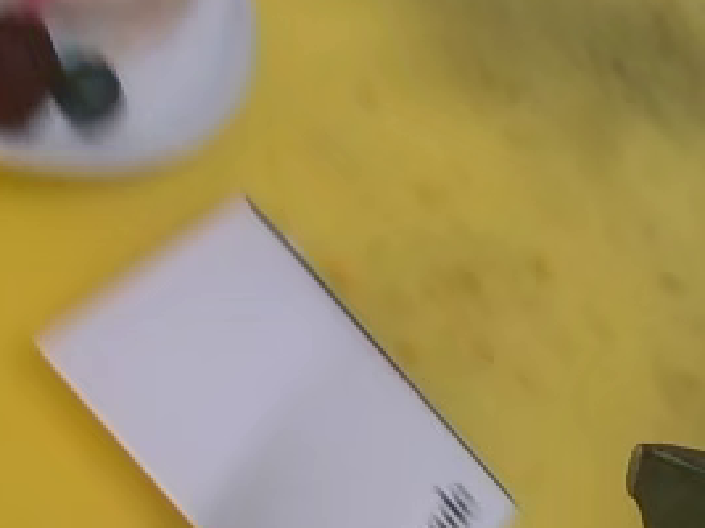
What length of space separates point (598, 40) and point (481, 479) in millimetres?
208

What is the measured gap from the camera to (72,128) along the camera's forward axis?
190mm

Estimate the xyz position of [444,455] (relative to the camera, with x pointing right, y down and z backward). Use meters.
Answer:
(0.019, 0.040, -0.221)

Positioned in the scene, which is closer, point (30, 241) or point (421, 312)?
point (30, 241)

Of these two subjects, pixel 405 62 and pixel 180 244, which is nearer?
pixel 180 244

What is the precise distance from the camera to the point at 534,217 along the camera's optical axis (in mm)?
301

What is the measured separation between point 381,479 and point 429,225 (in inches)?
3.22

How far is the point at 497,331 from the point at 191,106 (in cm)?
9.3

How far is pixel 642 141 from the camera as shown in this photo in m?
0.365

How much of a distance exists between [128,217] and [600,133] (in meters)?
0.200

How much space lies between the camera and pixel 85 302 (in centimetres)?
18.1

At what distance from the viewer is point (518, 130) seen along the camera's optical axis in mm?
321

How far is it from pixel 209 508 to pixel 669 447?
3.48 inches

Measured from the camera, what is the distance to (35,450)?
0.518ft

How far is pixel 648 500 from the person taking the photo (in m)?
0.106

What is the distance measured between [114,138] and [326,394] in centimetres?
6.4

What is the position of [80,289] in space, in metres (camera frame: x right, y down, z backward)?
(-0.048, 0.004, -0.181)

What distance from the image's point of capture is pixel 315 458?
0.193 m

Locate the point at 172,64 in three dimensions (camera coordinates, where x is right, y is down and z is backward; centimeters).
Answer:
(-3.8, -4.2, -22.2)

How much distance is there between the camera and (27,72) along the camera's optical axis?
0.181 m
